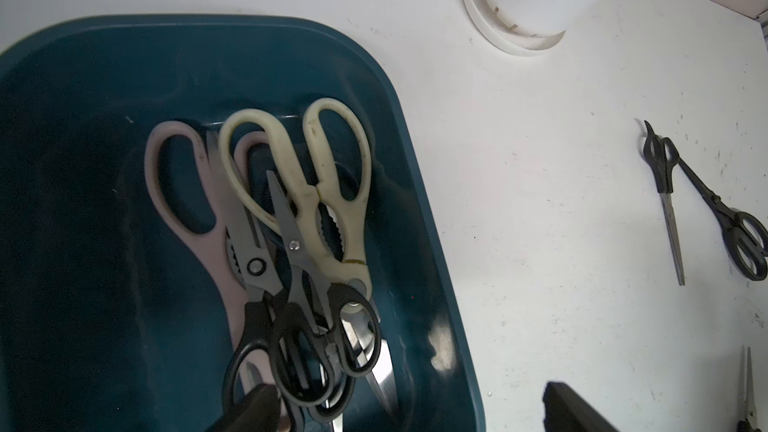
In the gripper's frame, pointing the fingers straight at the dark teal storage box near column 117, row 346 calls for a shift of 6 inches to the left and 1 inch down.
